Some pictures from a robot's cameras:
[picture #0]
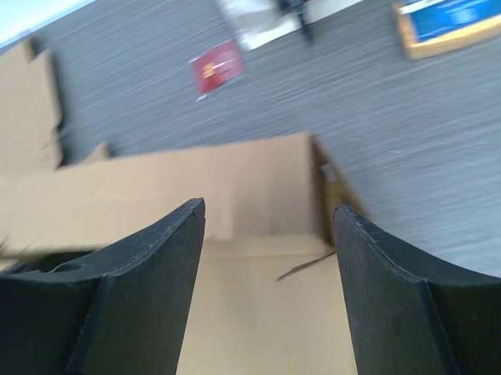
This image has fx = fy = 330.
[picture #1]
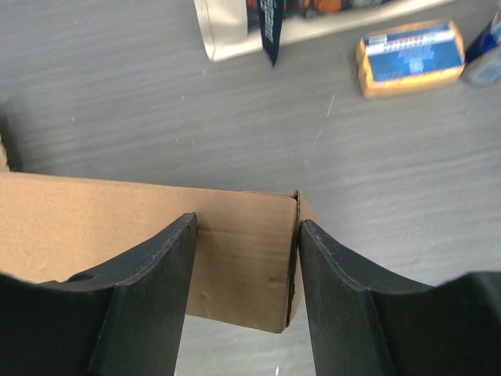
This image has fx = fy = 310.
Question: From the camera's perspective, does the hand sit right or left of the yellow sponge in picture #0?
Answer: left

